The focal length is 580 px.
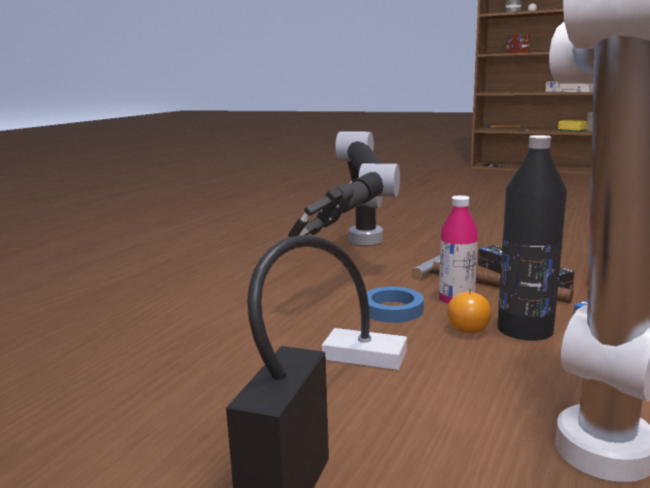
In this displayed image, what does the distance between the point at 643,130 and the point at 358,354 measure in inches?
19.37

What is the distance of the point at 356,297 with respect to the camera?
3.599ft

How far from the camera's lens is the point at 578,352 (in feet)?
1.950

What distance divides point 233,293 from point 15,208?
3.881 feet

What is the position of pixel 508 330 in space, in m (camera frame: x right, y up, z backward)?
(0.292, -0.138, -0.920)

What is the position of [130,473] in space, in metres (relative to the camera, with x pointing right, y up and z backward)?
(-0.212, -0.250, -0.632)

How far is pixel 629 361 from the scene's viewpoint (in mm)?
558

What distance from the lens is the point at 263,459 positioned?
20.21 inches

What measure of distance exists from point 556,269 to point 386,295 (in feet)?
1.013

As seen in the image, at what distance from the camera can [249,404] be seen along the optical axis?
0.512m

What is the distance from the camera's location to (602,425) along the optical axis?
602 millimetres

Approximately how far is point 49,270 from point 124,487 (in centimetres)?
82.6

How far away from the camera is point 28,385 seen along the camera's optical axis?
82.0 cm

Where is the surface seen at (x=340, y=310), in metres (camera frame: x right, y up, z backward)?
(0.029, -0.119, -1.042)

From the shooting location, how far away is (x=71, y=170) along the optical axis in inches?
105.14

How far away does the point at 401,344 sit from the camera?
847 millimetres
